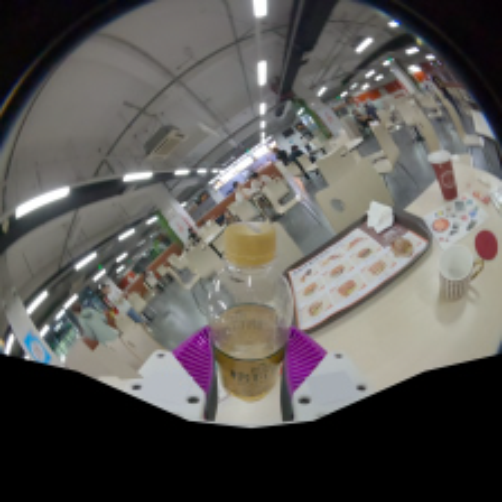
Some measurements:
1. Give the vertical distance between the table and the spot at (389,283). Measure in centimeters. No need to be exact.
0 cm
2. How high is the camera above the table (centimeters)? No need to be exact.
31 cm
